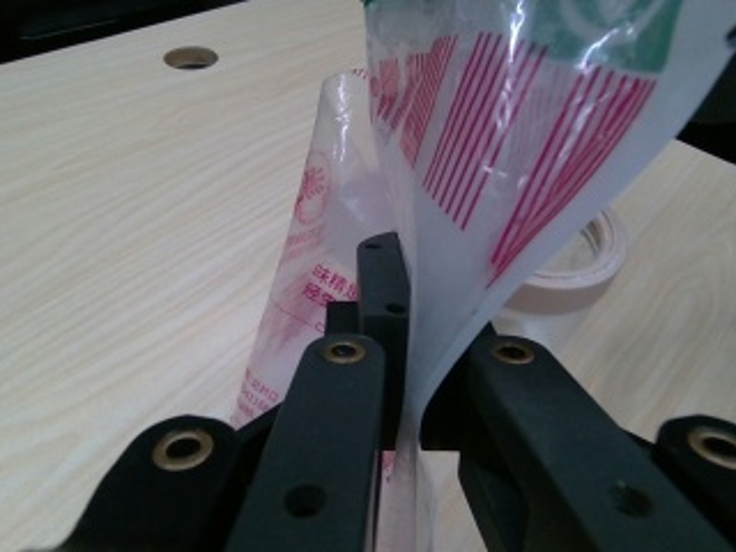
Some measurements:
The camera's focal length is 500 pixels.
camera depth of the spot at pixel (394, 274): 0.097m
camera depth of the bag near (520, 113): 0.072m
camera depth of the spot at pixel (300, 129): 0.404m
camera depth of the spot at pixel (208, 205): 0.332m
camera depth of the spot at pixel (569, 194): 0.071m
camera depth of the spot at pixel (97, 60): 0.451m
